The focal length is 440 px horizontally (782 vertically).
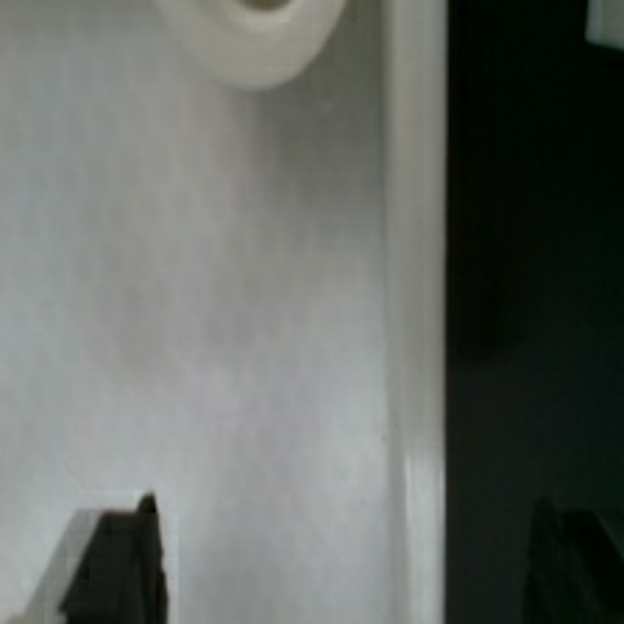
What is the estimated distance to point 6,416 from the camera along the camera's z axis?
118 millimetres

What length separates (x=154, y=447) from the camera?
119 millimetres

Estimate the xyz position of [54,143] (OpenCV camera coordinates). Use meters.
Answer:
(-0.061, -0.021, 0.103)

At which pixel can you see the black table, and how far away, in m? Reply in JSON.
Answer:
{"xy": [544, 252], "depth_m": 0.102}

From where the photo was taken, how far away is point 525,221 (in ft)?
0.33

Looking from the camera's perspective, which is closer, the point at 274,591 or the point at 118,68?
the point at 118,68

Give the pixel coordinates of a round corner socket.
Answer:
(252, 34)

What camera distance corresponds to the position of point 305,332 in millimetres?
110

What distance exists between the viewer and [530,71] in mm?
94

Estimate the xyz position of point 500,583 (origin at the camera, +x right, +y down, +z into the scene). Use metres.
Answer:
(0.050, 0.042, 0.121)

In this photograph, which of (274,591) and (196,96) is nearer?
(196,96)

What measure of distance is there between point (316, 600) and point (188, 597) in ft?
0.12

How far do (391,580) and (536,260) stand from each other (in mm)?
62

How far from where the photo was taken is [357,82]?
0.318 feet

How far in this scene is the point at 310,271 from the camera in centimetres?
10.7

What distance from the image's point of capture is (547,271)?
0.10 meters

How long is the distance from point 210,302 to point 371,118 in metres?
0.05

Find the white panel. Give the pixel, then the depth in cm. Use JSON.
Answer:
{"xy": [224, 307], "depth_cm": 11.0}
